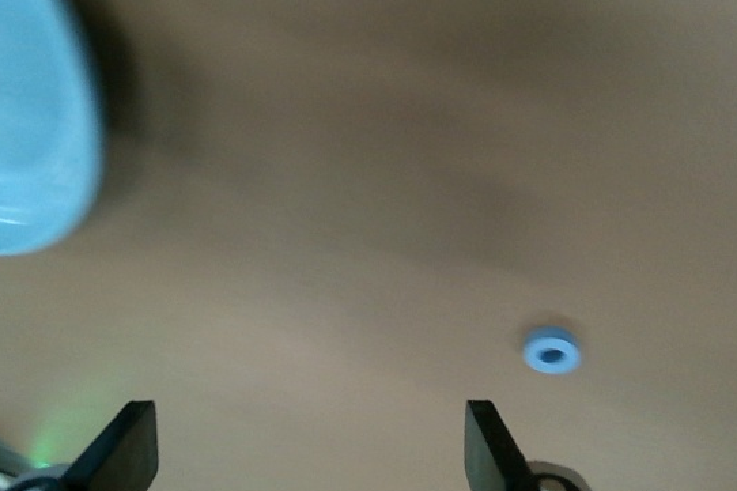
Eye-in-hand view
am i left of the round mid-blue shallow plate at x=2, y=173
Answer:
No.
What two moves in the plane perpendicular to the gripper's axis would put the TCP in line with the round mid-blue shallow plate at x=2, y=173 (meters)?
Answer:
Left: 0.158 m, up: 0.073 m.
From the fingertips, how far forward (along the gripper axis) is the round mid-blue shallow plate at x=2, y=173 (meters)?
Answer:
Roughly 0.097 m.
